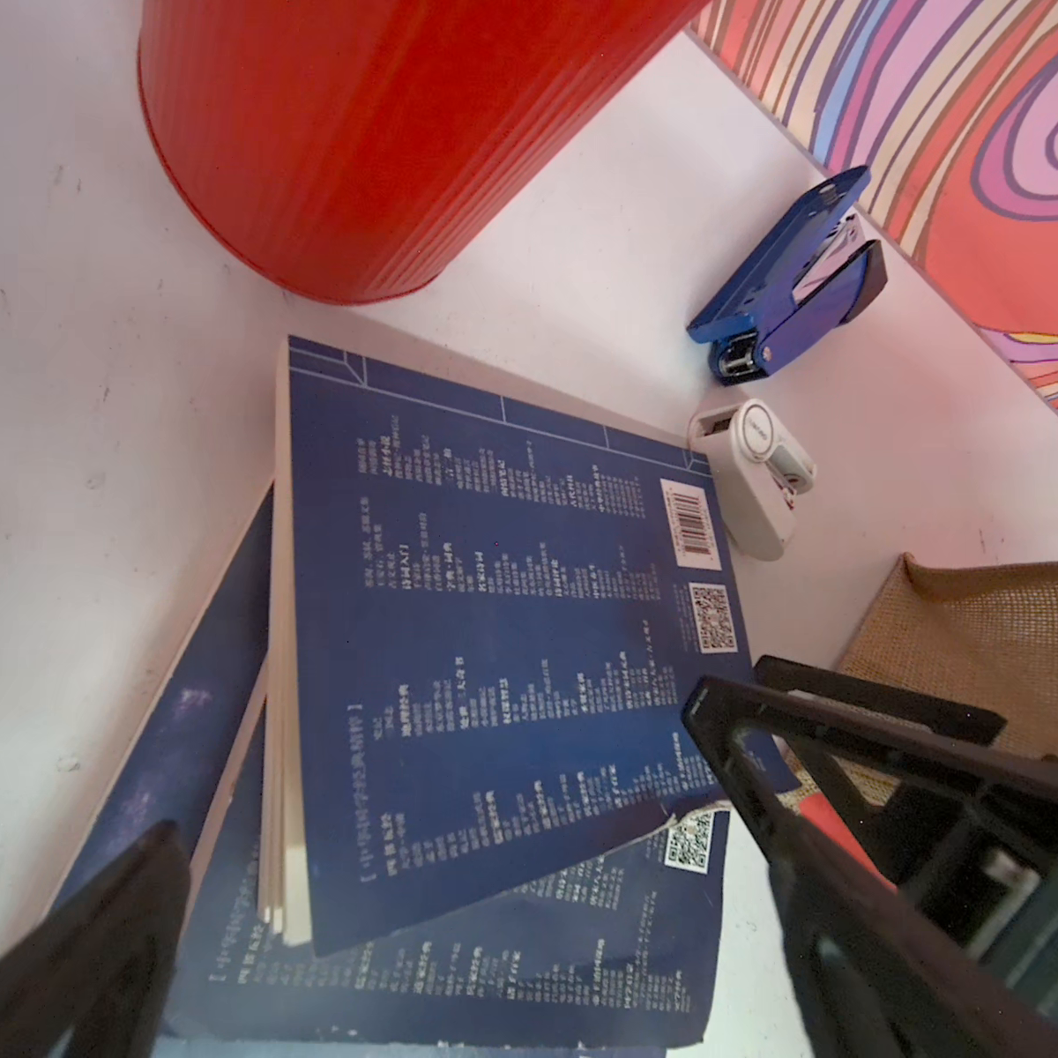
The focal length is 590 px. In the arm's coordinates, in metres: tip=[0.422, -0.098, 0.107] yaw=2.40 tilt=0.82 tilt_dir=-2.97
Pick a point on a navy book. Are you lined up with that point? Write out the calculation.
Navy book: pixel (508, 607)
Going straight down, the gripper lands at: (370, 790)
Offset right in the image ≈ 0.047 m
Offset up in the image ≈ 0.038 m
Image right, in the arm's axes = (cos(yaw), sin(yaw)) = (cos(2.40), sin(2.40)) = (-0.737, 0.675)
Image up, in the arm's axes = (-sin(yaw), cos(yaw)) = (-0.675, -0.737)
Move = offset right × image right + offset up × image up = 0.047 × (-0.737, 0.675) + 0.038 × (-0.675, -0.737) = (-0.060, 0.004) m
Target = tip + move = (0.422, -0.098) + (-0.060, 0.004) = (0.362, -0.094) m
Length of the move = √((-0.060)² + 0.004²) = 0.060 m
Lined up (within 0.02 m)? 0.060 ≥ 0.02, so no
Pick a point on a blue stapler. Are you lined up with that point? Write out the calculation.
Blue stapler: pixel (814, 273)
Going straight down, the gripper lands at: (370, 790)
Offset right in the image ≈ 0.244 m
Offset up in the image ≈ 0.195 m
Image right, in the arm's axes = (cos(yaw), sin(yaw)) = (cos(2.40), sin(2.40)) = (-0.737, 0.675)
Image up, in the arm's axes = (-sin(yaw), cos(yaw)) = (-0.675, -0.737)
Move = offset right × image right + offset up × image up = 0.244 × (-0.737, 0.675) + 0.195 × (-0.675, -0.737) = (-0.311, 0.021) m
Target = tip + move = (0.422, -0.098) + (-0.311, 0.021) = (0.111, -0.077) m
Length of the move = √((-0.311)² + 0.021²) = 0.312 m
Lined up (within 0.02 m)? 0.312 ≥ 0.02, so no
